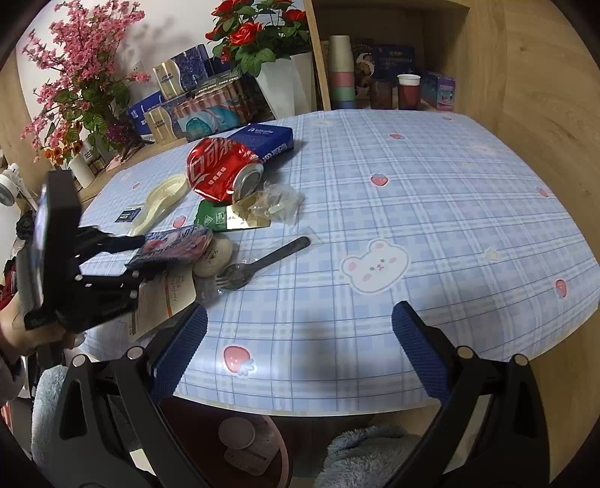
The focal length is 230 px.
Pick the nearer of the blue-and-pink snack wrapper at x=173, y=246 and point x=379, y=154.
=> the blue-and-pink snack wrapper at x=173, y=246
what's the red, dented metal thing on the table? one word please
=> can
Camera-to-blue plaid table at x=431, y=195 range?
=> 10.3 in
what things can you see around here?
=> there's a crushed can, a fork, a pale spoon or scoop, some wrappers, boxes, cups, and flowers on or around a checked table.
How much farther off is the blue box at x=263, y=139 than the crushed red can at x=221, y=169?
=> 2.3 in
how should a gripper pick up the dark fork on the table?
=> pinch it across the handle
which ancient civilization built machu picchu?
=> machu picchu was built by the inca in the 15th century.
